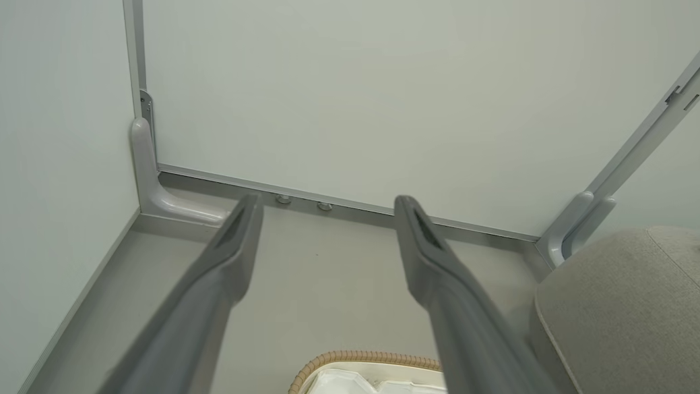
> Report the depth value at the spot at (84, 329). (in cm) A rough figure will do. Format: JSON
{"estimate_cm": 46}
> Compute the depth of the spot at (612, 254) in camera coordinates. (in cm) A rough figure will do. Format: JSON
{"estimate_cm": 53}
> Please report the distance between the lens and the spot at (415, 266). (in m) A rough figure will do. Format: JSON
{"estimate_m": 0.09}
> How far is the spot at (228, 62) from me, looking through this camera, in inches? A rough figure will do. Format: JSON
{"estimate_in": 22}
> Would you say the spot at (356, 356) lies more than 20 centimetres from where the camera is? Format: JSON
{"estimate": true}
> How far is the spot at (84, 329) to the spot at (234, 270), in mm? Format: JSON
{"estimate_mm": 566}
